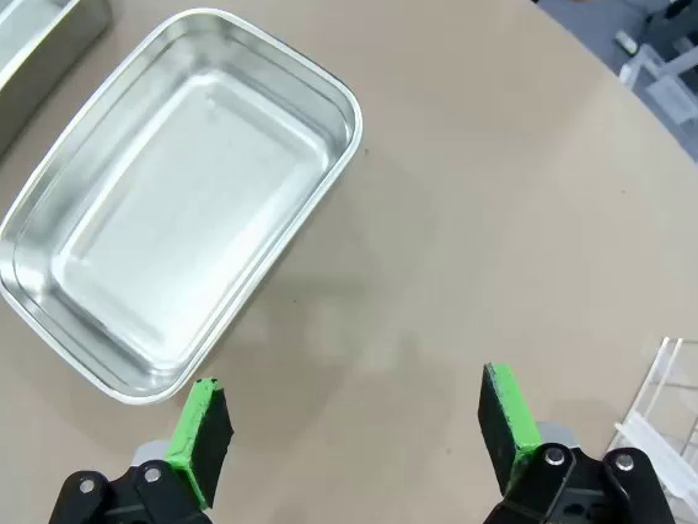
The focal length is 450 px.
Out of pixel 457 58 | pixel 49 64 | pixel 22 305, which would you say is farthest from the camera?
pixel 457 58

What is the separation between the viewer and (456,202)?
26.9 cm

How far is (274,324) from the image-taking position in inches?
9.64

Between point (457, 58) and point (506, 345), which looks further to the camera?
point (457, 58)

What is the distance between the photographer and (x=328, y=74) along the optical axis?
8.17 inches

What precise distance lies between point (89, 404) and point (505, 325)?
0.257m

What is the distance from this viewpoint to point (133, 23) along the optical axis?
254 millimetres

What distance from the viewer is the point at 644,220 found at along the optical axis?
0.292m

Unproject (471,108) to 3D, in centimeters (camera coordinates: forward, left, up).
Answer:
(27.9, -8.1, 10.2)

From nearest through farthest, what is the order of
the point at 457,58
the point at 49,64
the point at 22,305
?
1. the point at 22,305
2. the point at 49,64
3. the point at 457,58

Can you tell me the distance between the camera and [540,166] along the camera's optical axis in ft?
0.925

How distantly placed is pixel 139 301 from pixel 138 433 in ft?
0.252

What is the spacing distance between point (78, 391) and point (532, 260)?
29.3cm

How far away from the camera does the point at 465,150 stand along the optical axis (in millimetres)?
274

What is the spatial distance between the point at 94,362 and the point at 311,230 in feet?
0.453

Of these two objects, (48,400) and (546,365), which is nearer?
(48,400)

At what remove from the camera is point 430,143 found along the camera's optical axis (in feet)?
0.891

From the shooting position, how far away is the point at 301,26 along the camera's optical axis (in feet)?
0.886

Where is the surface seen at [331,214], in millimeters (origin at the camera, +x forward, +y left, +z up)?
(257, 10, 27)

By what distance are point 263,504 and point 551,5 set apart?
5.934ft

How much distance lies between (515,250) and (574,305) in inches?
2.29

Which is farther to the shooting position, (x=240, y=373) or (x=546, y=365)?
(x=546, y=365)

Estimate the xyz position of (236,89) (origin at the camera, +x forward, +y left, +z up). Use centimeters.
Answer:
(25.8, 6.9, 10.7)
